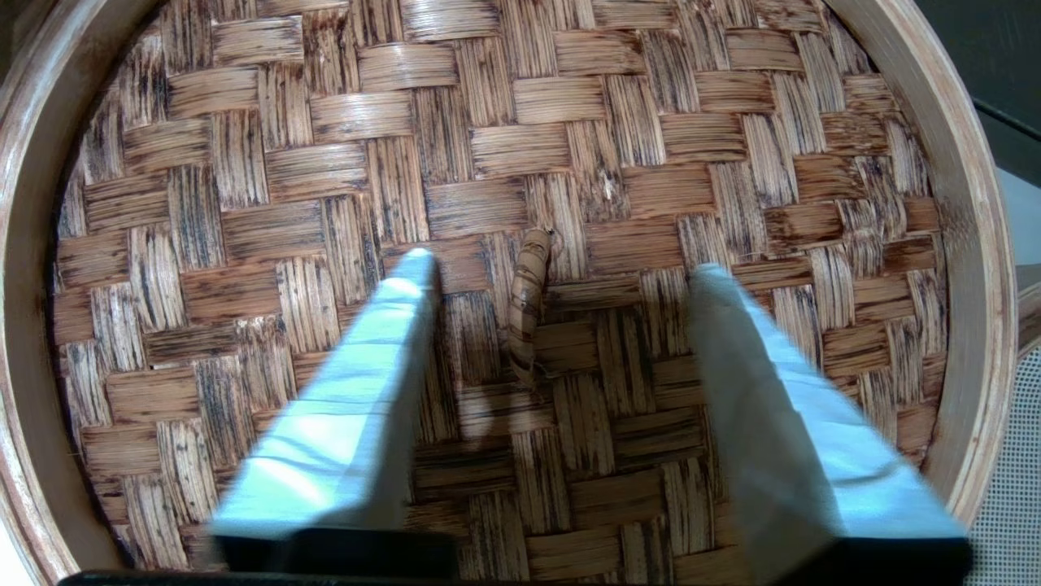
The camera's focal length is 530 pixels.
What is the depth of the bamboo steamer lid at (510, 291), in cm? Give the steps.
Actual span ≈ 24.3 cm
Edge pixels: (53, 291), (946, 291)
Apparent span = 946 - 53 = 893 px
Depth = focal length · actual span / apparent span = 530 · 24.3 / 893 = 14.4 cm
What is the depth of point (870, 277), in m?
0.147
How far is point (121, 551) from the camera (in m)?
0.134
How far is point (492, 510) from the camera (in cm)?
13.4
